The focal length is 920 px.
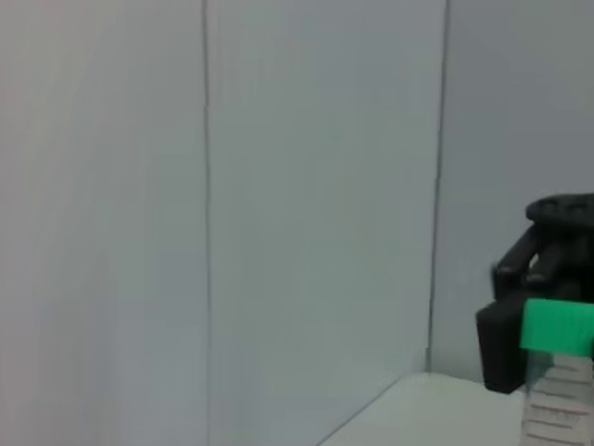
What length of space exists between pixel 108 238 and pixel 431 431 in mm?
403

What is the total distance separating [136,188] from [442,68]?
1.432ft

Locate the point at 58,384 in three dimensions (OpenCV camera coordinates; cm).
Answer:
(-11.5, 7.8, 43.9)

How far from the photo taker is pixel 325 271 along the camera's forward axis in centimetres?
67.9

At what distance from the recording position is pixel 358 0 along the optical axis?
2.166 feet

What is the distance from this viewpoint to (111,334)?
469 mm

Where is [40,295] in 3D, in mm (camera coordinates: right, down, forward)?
(-117, 33, 420)

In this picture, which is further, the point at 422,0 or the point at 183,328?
the point at 422,0

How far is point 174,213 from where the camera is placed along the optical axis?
19.74 inches

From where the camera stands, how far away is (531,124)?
816 millimetres

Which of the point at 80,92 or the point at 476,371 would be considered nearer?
the point at 80,92

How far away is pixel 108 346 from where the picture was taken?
0.47 metres

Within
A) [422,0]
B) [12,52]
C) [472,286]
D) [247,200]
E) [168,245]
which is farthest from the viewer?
[472,286]

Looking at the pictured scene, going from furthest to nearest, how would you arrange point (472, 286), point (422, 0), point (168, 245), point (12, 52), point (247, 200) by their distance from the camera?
1. point (472, 286)
2. point (422, 0)
3. point (247, 200)
4. point (168, 245)
5. point (12, 52)

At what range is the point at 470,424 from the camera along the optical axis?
30.60 inches

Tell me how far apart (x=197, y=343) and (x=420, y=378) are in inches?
15.49

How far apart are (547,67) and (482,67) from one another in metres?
0.06

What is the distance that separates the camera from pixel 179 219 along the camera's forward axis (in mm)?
506

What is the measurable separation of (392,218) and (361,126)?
0.360 feet

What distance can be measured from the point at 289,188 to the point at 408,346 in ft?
1.02

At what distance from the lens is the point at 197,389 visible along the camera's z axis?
0.55 meters

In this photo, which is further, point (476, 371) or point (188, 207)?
point (476, 371)

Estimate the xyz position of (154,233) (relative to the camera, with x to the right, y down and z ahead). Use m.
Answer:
(-0.075, 0.006, 0.489)
